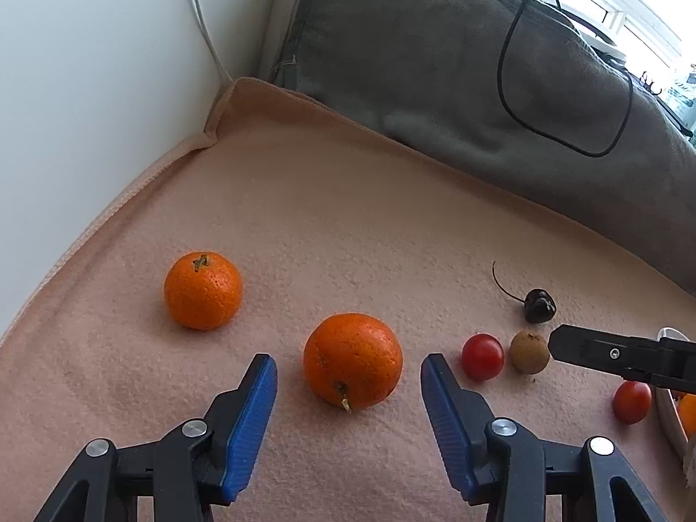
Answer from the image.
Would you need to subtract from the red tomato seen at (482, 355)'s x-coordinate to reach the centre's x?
yes

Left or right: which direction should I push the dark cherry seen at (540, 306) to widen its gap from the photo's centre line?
right

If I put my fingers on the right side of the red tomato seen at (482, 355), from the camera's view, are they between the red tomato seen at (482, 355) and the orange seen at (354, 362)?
no

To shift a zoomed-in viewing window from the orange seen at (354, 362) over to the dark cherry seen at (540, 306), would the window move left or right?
right

